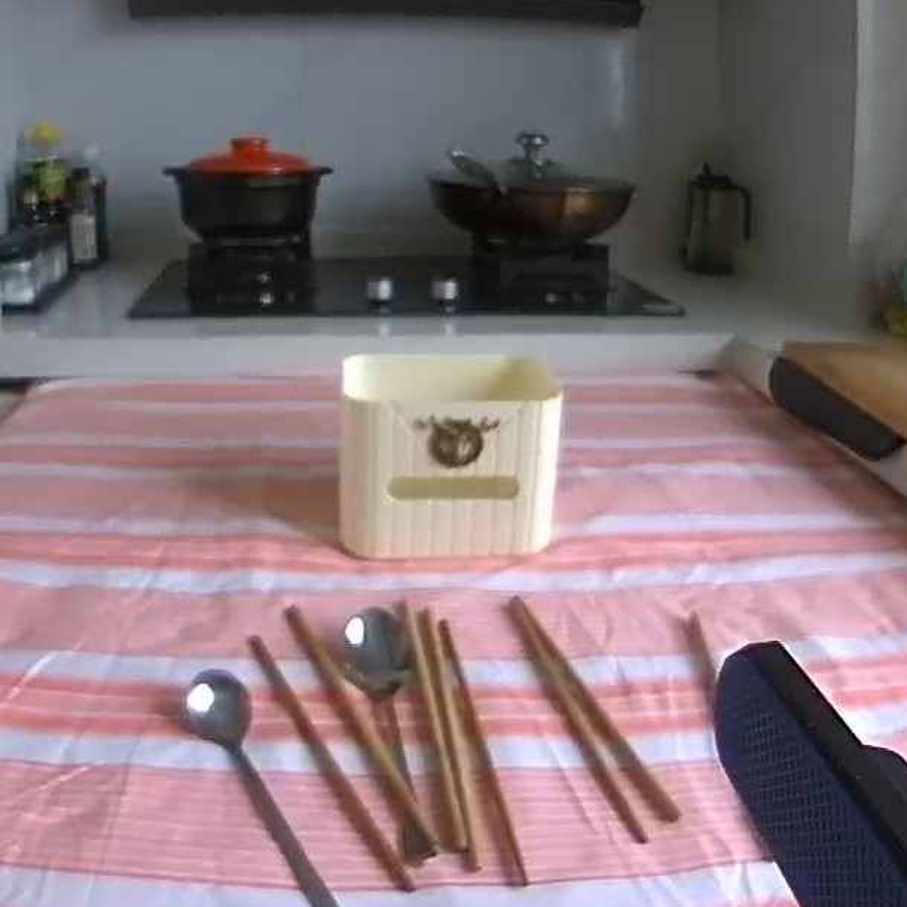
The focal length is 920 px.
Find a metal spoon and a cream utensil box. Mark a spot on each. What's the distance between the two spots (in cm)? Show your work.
Metal spoon: at (213, 699), depth ≈ 48.1 cm
Cream utensil box: at (445, 437), depth ≈ 65.1 cm
Gap across the image ≈ 19.9 cm
Depth gap = 65.1 - 48.1 = 17.0 cm
Total distance = sqrt(gap across the image^2 + depth gap^2) = sqrt(19.9^2 + 17.0^2) = 26.2 cm
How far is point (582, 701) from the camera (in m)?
0.504
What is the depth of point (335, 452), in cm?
87.9
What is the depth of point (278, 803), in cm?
42.7
